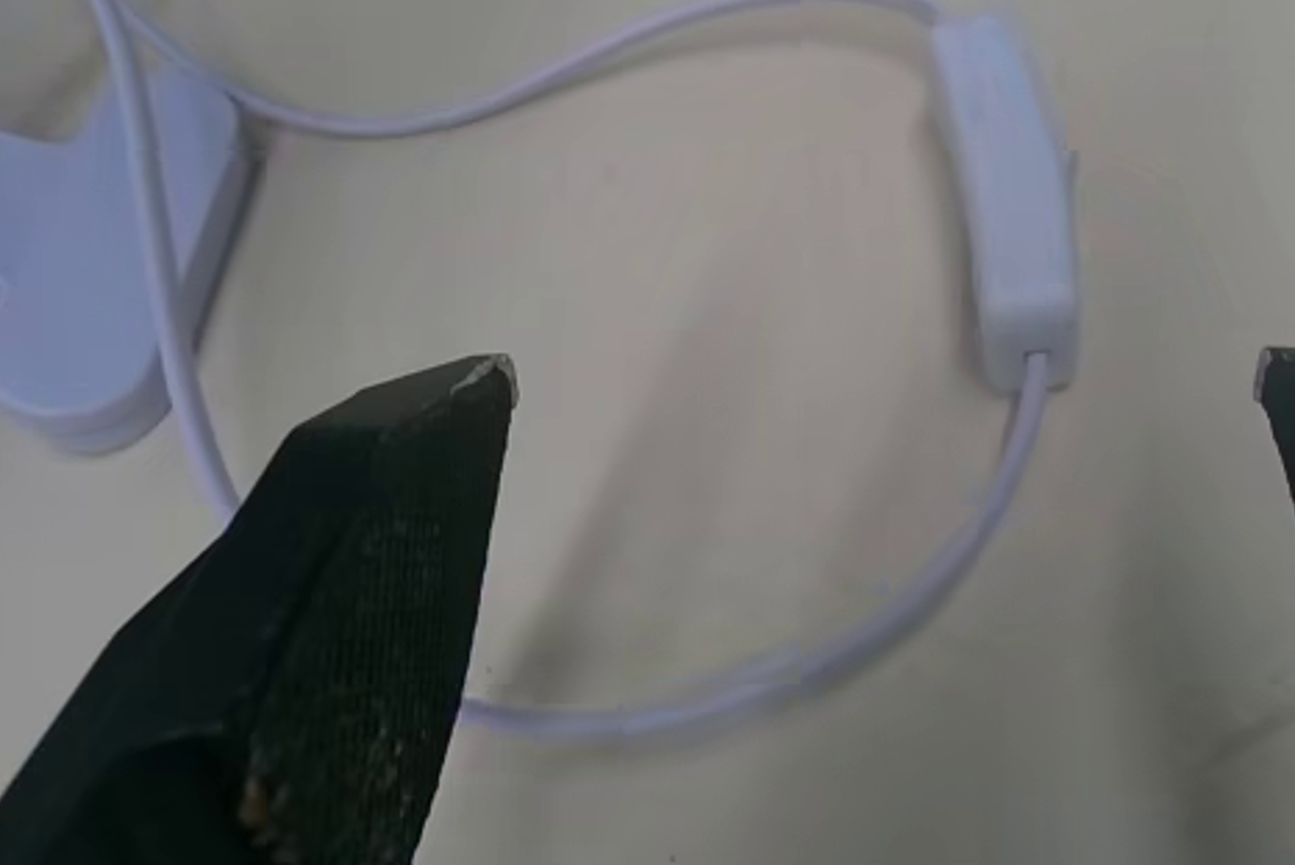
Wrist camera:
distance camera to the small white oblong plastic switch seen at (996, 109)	7 inches
